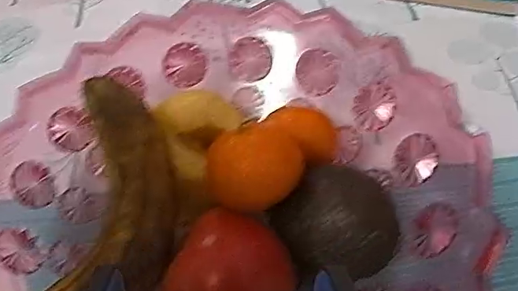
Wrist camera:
(1) Would you say the dark avocado is wider than 120 mm?
Options: Yes | No
Solution: No
(2) Farther one, the dark avocado or the yellow fruit at [188, 113]?
Options: the dark avocado | the yellow fruit
Solution: the yellow fruit
(3) Out of the red fruit at [224, 285] and the pink scalloped fruit bowl, which is closer in?
Options: the pink scalloped fruit bowl | the red fruit
Solution: the red fruit
(4) What's the z-distance of the brown banana from the camera?
Options: 302 mm | 213 mm
Solution: 213 mm
